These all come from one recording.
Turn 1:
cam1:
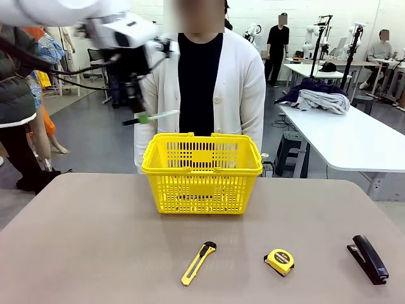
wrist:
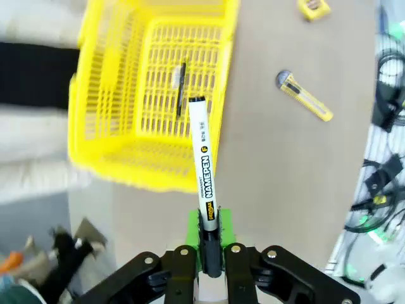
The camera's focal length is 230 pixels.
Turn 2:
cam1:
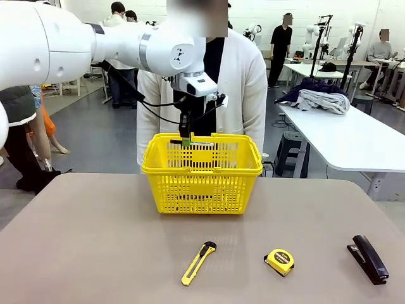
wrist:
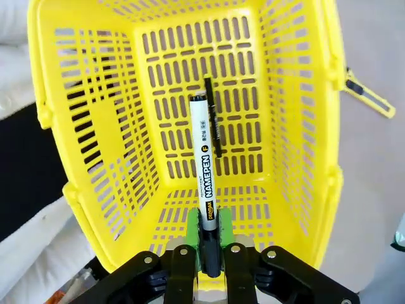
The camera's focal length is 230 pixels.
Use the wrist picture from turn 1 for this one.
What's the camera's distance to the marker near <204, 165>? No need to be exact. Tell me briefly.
About 126 millimetres from the camera.
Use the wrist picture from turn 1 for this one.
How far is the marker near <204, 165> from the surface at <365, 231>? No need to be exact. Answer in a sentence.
The distance is about 716 millimetres.
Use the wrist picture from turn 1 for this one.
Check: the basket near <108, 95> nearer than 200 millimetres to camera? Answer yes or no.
no
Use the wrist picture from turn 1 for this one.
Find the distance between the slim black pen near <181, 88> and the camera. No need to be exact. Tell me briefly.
477 millimetres or so.
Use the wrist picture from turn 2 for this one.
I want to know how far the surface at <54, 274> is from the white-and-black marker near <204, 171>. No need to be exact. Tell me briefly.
Approximately 400 millimetres.
